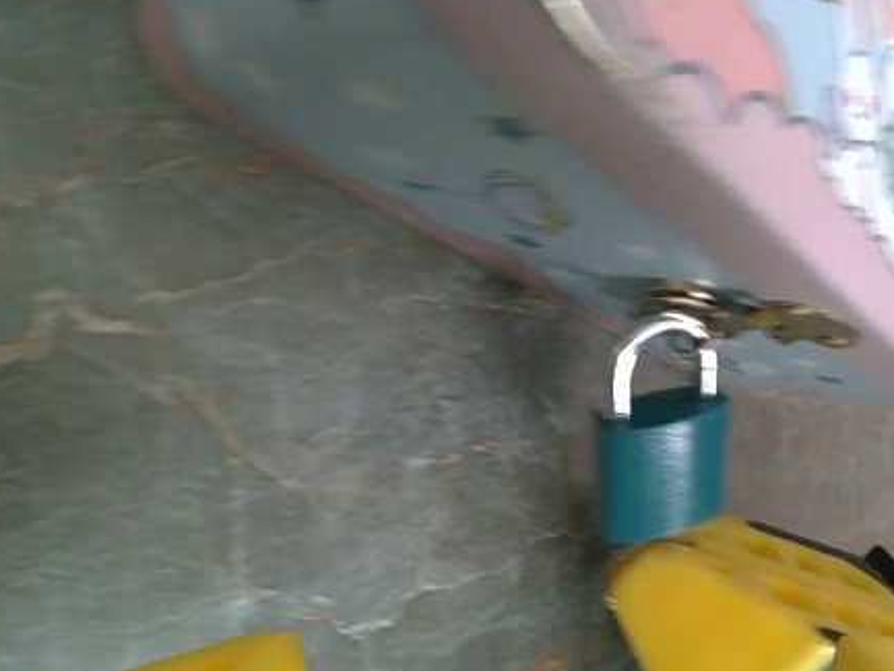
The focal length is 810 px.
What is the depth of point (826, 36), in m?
0.09
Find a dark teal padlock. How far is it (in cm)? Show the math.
Position in the image: (661, 442)
Endpoints: (597, 429), (725, 429)
Apparent size = 725 - 597 = 128 px
True size: about 2.3 cm
Depth = focal length * true size / apparent size = 810 * 2.3 / 128 = 14.6 cm
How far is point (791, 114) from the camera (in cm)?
9.0
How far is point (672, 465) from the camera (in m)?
0.14
